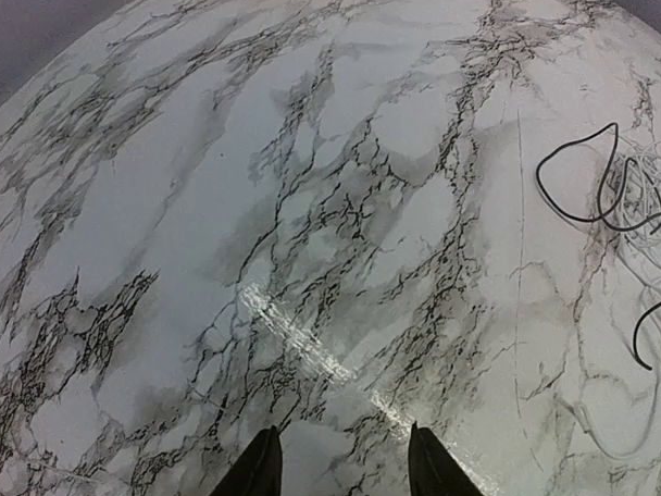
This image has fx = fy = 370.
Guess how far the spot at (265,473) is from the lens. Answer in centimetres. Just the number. 7.4
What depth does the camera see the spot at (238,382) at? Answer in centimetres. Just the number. 15.5
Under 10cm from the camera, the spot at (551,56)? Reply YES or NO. NO
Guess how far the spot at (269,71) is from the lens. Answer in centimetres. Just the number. 23.4
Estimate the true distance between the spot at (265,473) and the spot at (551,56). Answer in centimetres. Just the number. 33.1
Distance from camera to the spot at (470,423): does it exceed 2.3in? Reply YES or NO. YES
